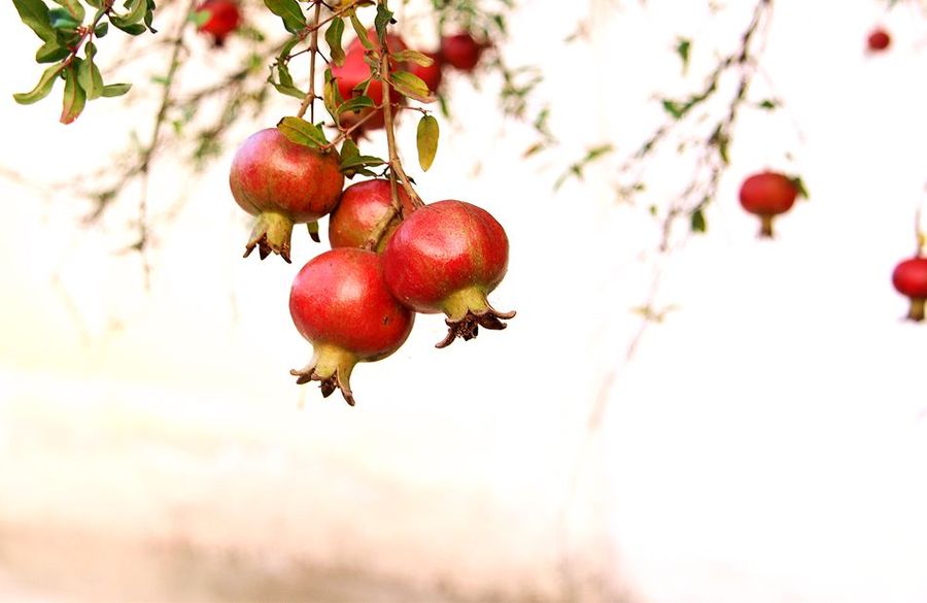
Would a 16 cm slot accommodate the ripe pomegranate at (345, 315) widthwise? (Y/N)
Y

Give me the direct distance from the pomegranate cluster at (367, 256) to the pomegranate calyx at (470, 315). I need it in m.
I get 0.077 m.

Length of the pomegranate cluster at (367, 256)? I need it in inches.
Somewhere around 7.8 in.

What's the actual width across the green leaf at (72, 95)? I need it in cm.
Around 1.4 cm, I'd say.

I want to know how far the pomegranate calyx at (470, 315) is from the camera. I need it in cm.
85.8 cm.

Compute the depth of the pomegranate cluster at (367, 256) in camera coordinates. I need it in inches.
Around 34.3 in.

